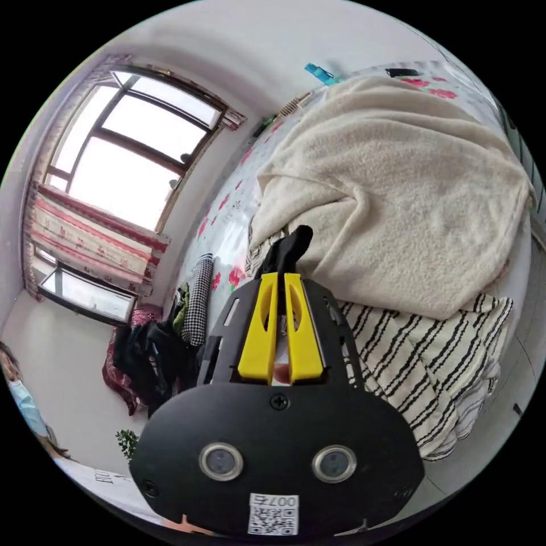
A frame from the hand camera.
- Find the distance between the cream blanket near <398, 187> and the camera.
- 21 cm
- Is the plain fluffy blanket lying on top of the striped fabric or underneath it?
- On top of it
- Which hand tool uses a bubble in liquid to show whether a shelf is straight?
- A spirit level
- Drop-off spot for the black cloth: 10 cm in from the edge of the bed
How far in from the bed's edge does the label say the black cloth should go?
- 10 cm
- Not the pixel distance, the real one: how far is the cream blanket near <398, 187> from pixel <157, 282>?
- 291 cm
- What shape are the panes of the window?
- Rectangular
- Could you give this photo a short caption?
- A yellow-jawed gripper at a bedside
